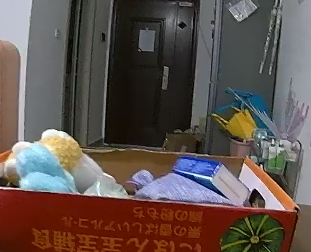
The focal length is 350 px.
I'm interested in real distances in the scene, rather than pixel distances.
Query: Based on this photo, what's the distance between point (290, 12) and point (60, 158)? Use a full sentence.
Result: The vector from point (290, 12) to point (60, 158) has a length of 2.51 metres.
Query: Tell me how much more distant point (21, 124) is than point (293, 98). Use a full sentence.
Result: Along the optical axis, point (21, 124) is offset behind point (293, 98) by 0.48 metres.
Query: Can you see whether the box at (125, 234) or point (238, 102) is farther from the camera? Use a full sentence.
Result: From the camera's viewpoint, the farther of the box at (125, 234) and point (238, 102) is point (238, 102).
Query: What is the direct line distance between the box at (125, 234) and point (21, 124)? Use a full sentence.
Result: Point (21, 124) lies at a distance from the box at (125, 234) of about 2.61 metres.
